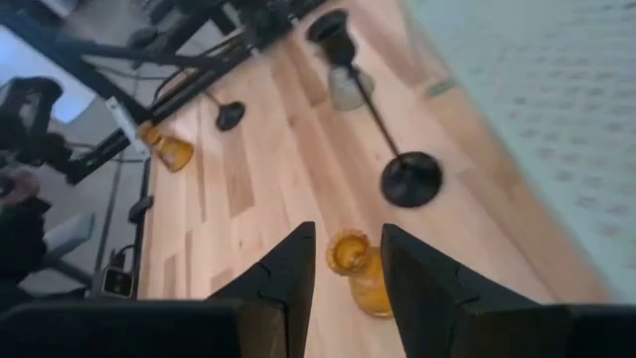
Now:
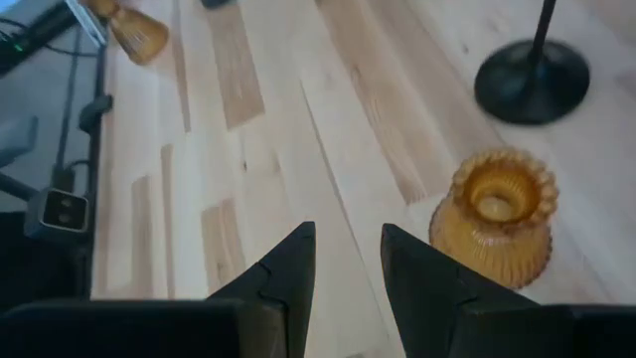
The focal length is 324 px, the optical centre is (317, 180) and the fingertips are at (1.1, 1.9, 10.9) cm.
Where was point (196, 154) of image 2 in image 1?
[209, 237]
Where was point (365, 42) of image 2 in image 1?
[318, 152]
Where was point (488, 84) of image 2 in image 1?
[385, 182]
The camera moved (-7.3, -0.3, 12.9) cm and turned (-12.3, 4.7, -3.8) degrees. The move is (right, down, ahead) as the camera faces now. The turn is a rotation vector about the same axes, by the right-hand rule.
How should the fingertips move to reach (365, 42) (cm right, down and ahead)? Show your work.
Match in image 1: (318, 152)
Lens distortion: small
With the camera's turn undone = (318, 152) rotated by (12.3, -4.7, 3.8) degrees = (295, 79)
Shift in x = 295 - 365 = -70 px
Pixels from centre = 295 - 317 = -22 px
Depth = (focal length * move right - pixels from centre * move ahead) / shift = (324 * (-7.3) - (-22) * 12.9) / (-70) = (-2365.2 - (-283.8)) / (-70) = -2081.4 / (-70) = 29.7 cm
Right of the camera = (x - centre x) * depth / focal length = (365 - 317) * 29.7 / 324 = 4.4 cm
Down from the camera = (y - centre y) * depth / focal length = (42 - 180) * 29.7 / 324 = -12.6 cm
Offset = (right, down, depth) - fingertips = (4.4, -12.6, 29.7) - (1.1, 1.9, 10.9) = (3.3, -14.5, 18.8) cm
Between the fingers? no
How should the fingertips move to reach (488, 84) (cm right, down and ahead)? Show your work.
Match in image 1: (385, 182)
Lens distortion: small
With the camera's turn undone = (385, 182) rotated by (12.3, -4.7, 3.8) degrees = (361, 116)
Shift in x = 361 - 488 = -127 px
Pixels from centre = 361 - 317 = 44 px
Depth = (focal length * move right - pixels from centre * move ahead) / shift = (324 * (-7.3) - 44 * 12.9) / (-127) = (-2365.2 - 567.6) / (-127) = -2932.8 / (-127) = 23.1 cm
Right of the camera = (x - centre x) * depth / focal length = (488 - 317) * 23.1 / 324 = 12.2 cm
Down from the camera = (y - centre y) * depth / focal length = (84 - 180) * 23.1 / 324 = -6.8 cm
Offset = (right, down, depth) - fingertips = (12.2, -6.8, 23.1) - (1.1, 1.9, 10.9) = (11.1, -8.7, 12.2) cm
Between the fingers? no
